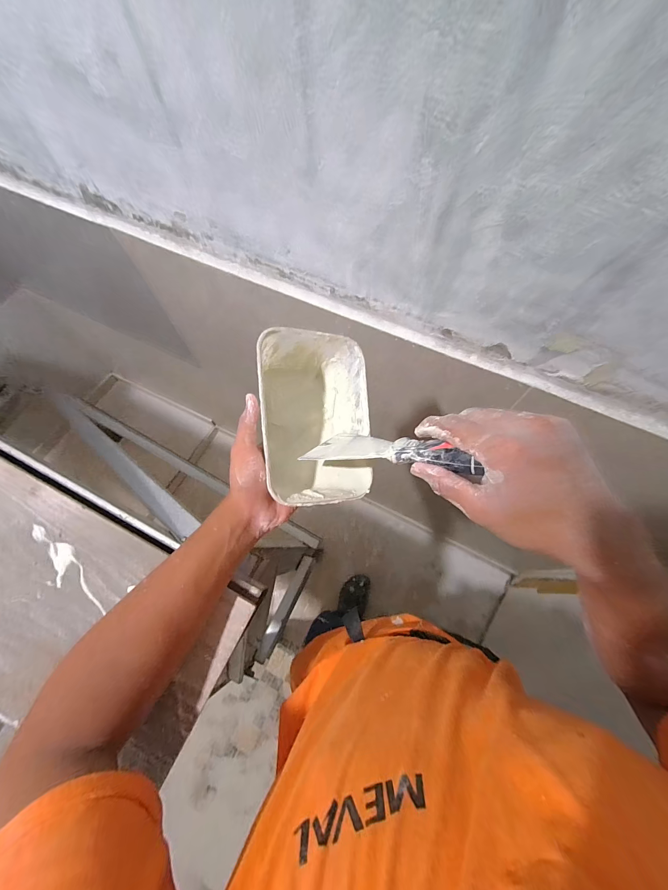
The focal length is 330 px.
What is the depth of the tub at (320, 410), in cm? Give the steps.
Edges: (308, 330), (322, 505)
Physical span ≈ 19.7 cm
Span in pixels = √((322 - 308)² + (505 - 330)²) = 176 px
Depth = focal length × physical span / span in pixels = 330 × 19.7 / 176 = 36.9 cm
